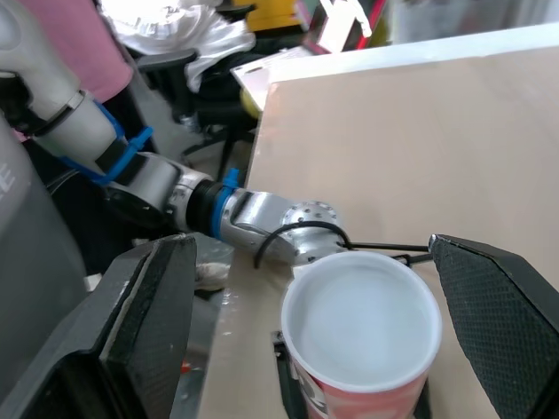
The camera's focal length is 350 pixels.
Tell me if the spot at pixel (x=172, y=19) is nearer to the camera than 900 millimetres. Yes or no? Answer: no
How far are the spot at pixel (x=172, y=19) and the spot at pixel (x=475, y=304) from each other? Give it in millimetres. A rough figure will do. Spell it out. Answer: one thousand three hundred thirty-seven millimetres
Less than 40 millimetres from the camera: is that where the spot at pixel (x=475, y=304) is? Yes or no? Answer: no
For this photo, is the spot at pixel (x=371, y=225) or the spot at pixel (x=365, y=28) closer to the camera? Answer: the spot at pixel (x=371, y=225)
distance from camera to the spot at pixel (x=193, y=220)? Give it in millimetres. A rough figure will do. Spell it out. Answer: three hundred fifty millimetres
